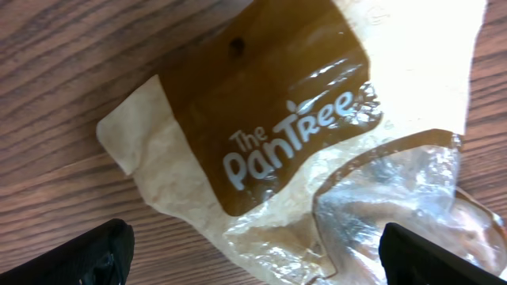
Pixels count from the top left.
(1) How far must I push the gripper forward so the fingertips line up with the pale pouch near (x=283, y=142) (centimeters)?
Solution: 1.3
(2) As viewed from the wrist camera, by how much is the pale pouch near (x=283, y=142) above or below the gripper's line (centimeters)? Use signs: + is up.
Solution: 3.2
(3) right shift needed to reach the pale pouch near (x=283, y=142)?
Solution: Yes.
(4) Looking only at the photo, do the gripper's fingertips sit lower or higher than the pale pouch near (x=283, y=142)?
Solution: Lower.
